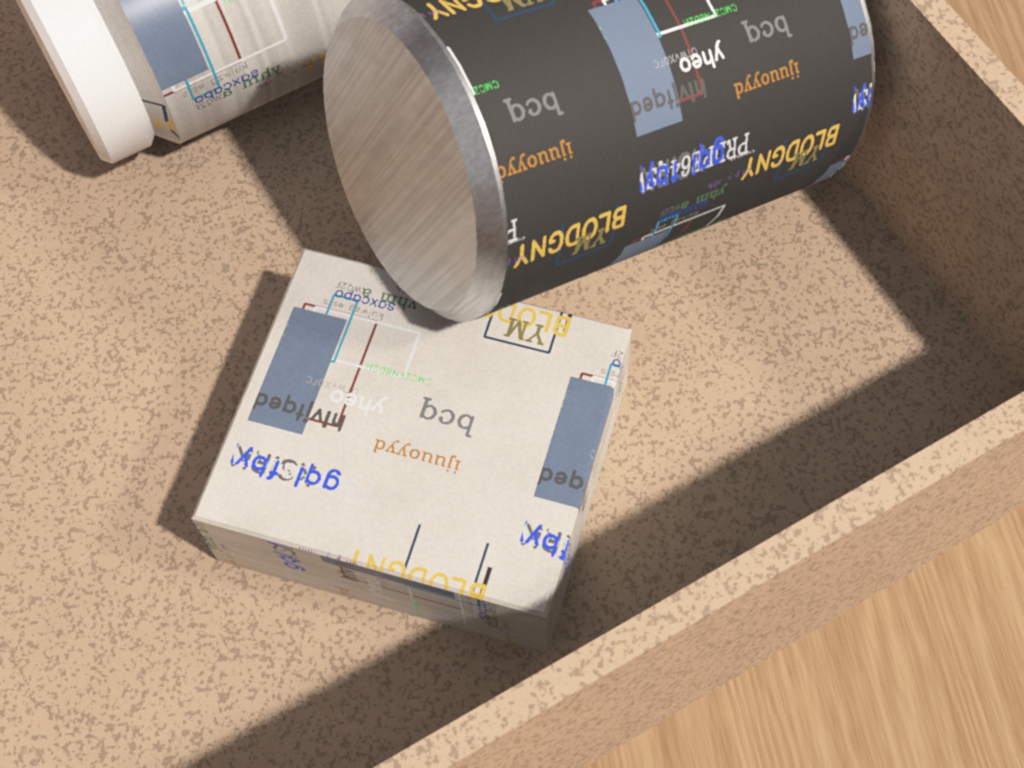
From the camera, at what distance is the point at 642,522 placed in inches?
13.80

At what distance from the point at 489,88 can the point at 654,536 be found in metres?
0.12

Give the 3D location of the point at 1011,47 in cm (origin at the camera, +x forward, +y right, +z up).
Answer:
(41.3, 14.1, 9.5)

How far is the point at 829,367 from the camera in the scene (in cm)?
36.7

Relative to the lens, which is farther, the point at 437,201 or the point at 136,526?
the point at 136,526

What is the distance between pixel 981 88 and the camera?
31.8 cm

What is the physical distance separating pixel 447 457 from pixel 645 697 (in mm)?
69

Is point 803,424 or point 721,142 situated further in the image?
point 803,424

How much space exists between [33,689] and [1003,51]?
308 millimetres

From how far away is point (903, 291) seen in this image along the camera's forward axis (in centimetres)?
37.6

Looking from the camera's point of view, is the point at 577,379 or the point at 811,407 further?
the point at 811,407

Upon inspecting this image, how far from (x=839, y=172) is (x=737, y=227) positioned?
33 mm

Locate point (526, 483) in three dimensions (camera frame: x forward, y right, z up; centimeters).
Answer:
(32.4, 0.3, -2.2)

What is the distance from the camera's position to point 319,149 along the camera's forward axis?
0.40 meters

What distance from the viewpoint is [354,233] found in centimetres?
38.9

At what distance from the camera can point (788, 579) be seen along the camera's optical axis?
27.8cm

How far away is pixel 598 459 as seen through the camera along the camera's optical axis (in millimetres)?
341
